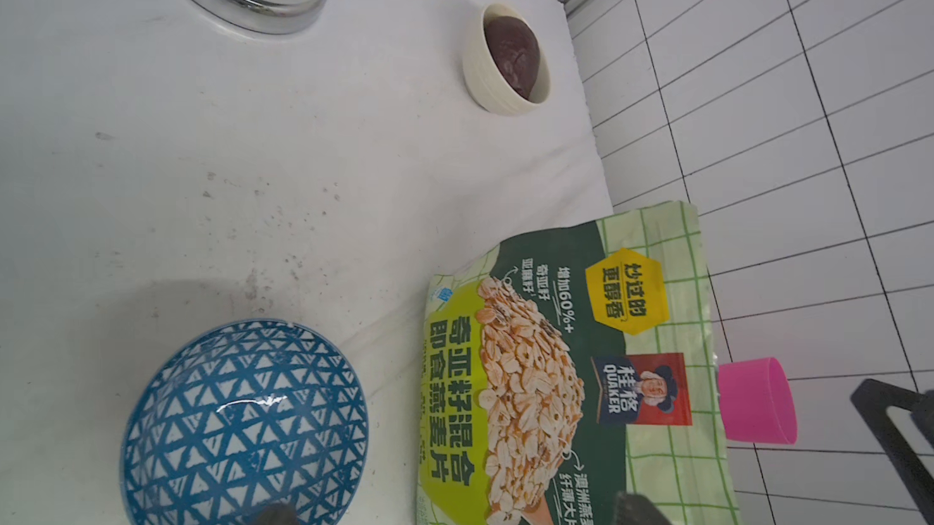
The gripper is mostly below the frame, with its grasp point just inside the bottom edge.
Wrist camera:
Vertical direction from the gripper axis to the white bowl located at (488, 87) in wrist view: Up.
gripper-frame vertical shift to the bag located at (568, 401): 91mm down.
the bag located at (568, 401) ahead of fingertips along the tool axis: 134mm.
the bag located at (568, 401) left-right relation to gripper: Right.
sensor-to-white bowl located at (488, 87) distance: 439mm.
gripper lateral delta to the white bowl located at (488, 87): 52mm right.
